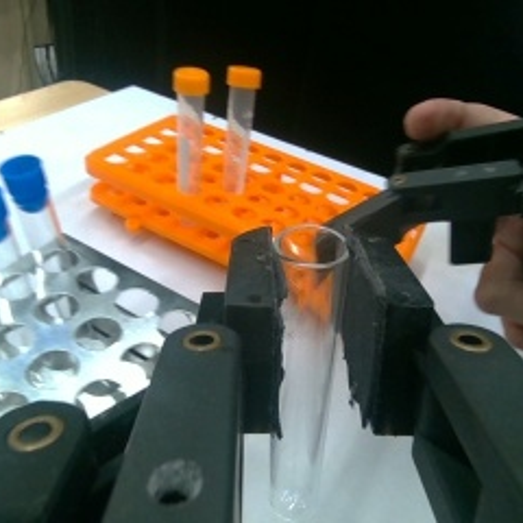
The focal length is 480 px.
Scrolling through this picture from its upper end, which of the blue screw cap near <20, 168> or the orange-capped tube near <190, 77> do you come across first?

the orange-capped tube

If you swept your eyes down from the top edge of the picture, which of the orange-capped tube or the blue screw cap near <20, 168> would you come to first?

the orange-capped tube

Listing them right to left as the camera sees them, which should I name first, the blue screw cap near <20, 168> or the orange-capped tube?

the orange-capped tube

A time-of-flight sensor at the camera times light round trips. Which gives the shorter round trip: the orange-capped tube or the blue screw cap near <20, 168>?

the blue screw cap

If you numbered the orange-capped tube and the blue screw cap near <20, 168> from right to left, which would get number 1: the blue screw cap near <20, 168> or the orange-capped tube?

the orange-capped tube

